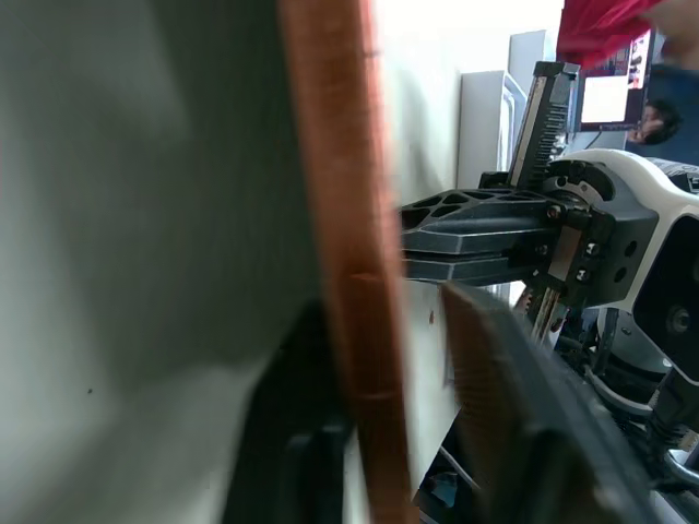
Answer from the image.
Prompt: is point [138, 72] more distant from the lens than point [591, 158]
Response: no

Prompt: How far from the camera would you say point [623, 239] is? Measure in centimetres. A rough figure will do. Spell it out.
Response: fourteen centimetres

Prompt: Of point [351, 275] and point [683, 223], which lies nearer to the camera?
Response: point [351, 275]

Prompt: Depth estimate for point [387, 285], please. Measure in centimetres. A rough figure will do. Spell it out.
Response: six centimetres

